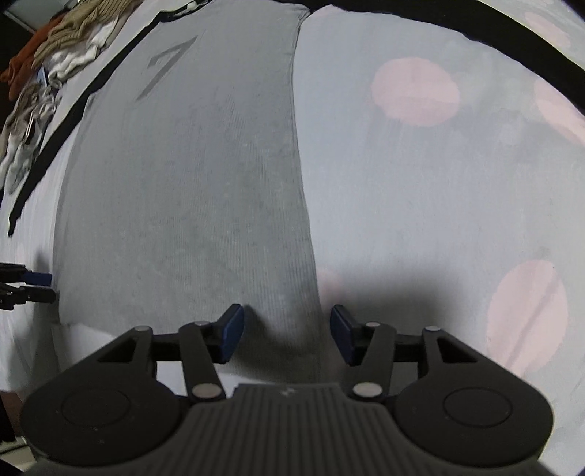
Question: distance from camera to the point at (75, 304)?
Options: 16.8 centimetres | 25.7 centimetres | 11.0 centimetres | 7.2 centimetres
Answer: 25.7 centimetres

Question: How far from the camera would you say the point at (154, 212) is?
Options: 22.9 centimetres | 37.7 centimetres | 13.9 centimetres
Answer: 22.9 centimetres

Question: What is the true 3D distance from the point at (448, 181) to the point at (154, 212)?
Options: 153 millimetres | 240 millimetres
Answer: 240 millimetres

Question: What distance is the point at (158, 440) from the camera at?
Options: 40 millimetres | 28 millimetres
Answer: 40 millimetres

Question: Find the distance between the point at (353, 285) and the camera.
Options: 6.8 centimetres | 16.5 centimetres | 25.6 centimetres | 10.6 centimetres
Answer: 16.5 centimetres

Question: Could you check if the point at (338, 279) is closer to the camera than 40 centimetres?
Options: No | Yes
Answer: Yes

